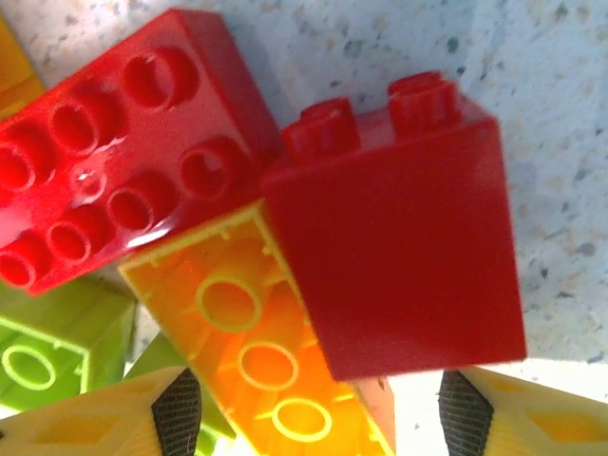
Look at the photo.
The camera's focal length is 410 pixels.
Question: closest to cam between the surface at (x=94, y=399) and the surface at (x=306, y=452)?
Answer: the surface at (x=94, y=399)

Question: Compared with the legos at (x=100, y=203), is the surface at (x=468, y=191) closer to the camera?
Answer: yes

Question: Of the surface at (x=536, y=340) and the surface at (x=74, y=94), which has the smaller depth?
Answer: the surface at (x=74, y=94)

Question: Give me the depth of the surface at (x=132, y=253). Round it.
Answer: ~0.08 m

Question: What distance is there between the surface at (x=74, y=94) and the legos at (x=100, y=203)? Round it.
Answer: ~0.02 m

